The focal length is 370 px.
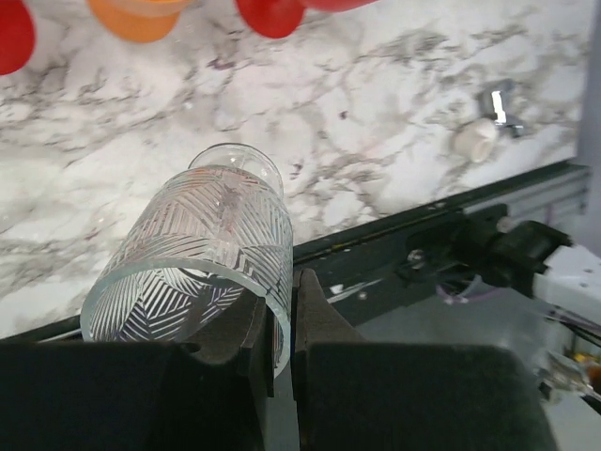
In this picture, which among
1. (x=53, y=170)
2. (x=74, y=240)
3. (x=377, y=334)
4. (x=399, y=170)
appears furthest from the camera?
(x=377, y=334)

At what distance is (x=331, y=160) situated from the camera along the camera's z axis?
1.425 ft

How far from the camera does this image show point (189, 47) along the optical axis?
0.337m

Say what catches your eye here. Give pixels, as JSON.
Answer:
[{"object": "clear patterned wine glass", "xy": [202, 248]}]

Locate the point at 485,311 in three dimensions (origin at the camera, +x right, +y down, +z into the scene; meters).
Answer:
(0.322, 0.144, 0.650)

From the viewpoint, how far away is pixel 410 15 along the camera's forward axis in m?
0.422

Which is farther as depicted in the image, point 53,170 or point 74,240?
point 74,240

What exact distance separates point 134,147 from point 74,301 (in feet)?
0.537

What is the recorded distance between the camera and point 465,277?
1.955 feet

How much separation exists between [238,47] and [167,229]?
300 millimetres

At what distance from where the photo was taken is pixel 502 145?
551 mm

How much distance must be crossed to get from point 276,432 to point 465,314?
0.364 metres

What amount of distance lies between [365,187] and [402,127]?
8.9 cm

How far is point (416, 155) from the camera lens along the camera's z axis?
0.486 metres

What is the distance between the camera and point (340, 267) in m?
0.488

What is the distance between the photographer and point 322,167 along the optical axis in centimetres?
43.3

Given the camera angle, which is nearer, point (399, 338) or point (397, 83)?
point (397, 83)

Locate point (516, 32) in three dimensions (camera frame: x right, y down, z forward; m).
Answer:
(0.291, -0.270, 0.497)
